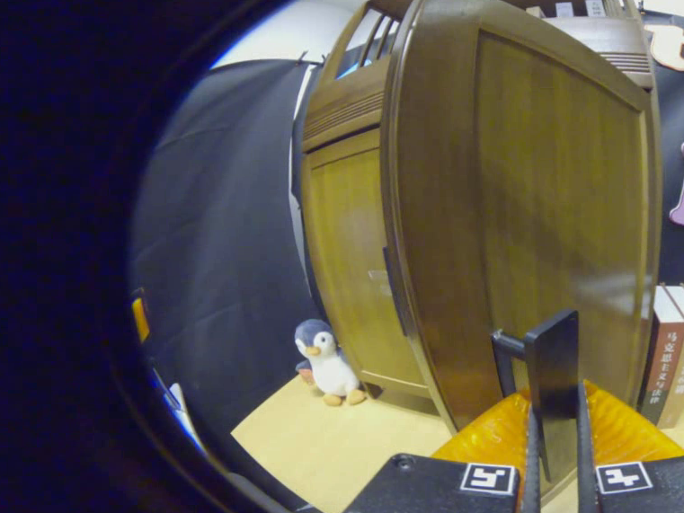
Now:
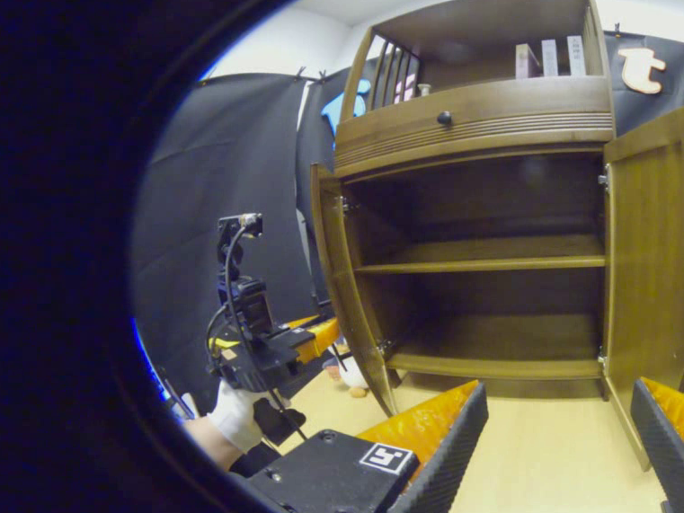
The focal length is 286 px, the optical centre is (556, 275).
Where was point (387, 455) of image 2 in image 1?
on the gripper
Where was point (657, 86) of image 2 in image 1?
out of view
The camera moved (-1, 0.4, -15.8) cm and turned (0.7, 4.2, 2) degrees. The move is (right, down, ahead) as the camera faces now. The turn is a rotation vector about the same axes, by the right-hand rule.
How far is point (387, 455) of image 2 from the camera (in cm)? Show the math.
In image 1: it moves with the camera, so can't triangulate
Depth by eye ≈ 6.5 cm
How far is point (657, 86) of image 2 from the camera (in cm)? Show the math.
In image 1: out of view, so can't triangulate
Depth by eye ≈ 84.7 cm
